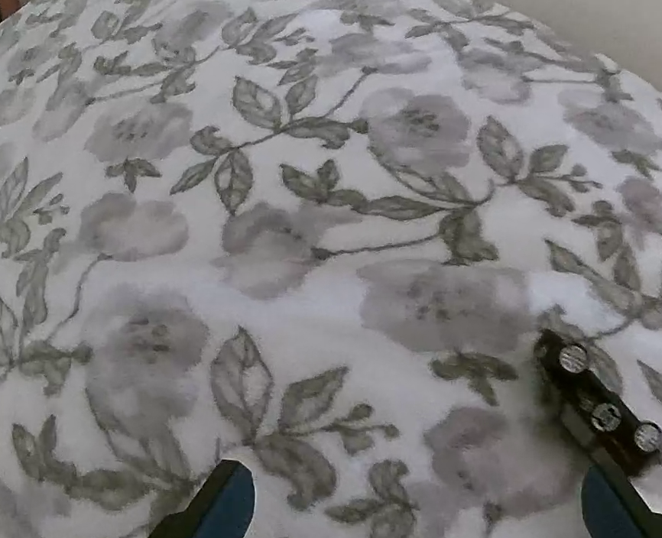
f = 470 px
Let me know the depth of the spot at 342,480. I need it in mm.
166 millimeters.

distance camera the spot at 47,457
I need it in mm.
170 millimeters.

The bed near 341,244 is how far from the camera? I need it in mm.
219 millimeters.

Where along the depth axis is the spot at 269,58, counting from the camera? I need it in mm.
297 millimeters.

